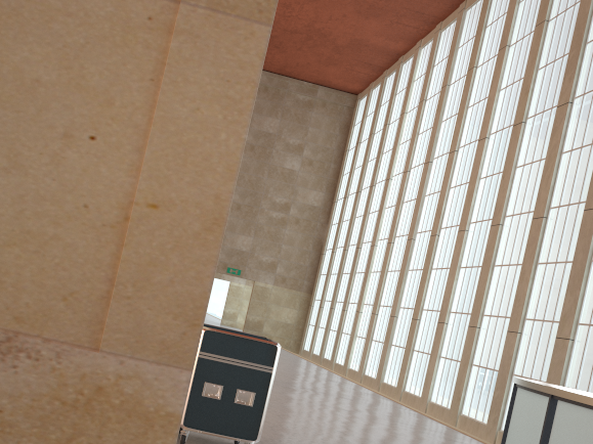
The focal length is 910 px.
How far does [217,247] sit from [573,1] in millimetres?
26947

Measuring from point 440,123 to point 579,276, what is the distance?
58.1 feet

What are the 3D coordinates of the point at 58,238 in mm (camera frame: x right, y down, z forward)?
(-1356, 96, 5135)

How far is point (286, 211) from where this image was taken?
197ft

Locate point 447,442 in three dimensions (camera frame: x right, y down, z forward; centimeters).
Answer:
(326, 478, 1945)

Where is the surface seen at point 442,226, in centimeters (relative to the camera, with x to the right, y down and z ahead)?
(588, 21, 3675)

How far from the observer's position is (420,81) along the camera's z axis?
46223mm

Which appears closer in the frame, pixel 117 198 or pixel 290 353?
pixel 117 198

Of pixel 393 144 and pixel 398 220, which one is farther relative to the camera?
pixel 393 144

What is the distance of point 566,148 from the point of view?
27.1m

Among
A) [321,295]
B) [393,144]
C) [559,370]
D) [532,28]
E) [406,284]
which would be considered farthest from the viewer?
[321,295]

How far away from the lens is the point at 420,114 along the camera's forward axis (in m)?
44.1

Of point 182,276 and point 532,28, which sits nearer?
point 182,276

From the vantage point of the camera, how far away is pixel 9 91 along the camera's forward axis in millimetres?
5149

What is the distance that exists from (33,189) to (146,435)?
1.55m

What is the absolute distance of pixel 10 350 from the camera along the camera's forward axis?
16.5 feet

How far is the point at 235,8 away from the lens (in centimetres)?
537

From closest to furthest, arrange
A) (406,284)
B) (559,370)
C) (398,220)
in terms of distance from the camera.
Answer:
(559,370)
(406,284)
(398,220)

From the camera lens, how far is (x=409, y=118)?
153 feet

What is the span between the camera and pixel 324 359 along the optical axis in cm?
5181

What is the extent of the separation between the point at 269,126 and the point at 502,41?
27146mm

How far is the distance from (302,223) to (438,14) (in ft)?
66.3

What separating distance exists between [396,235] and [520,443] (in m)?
32.1
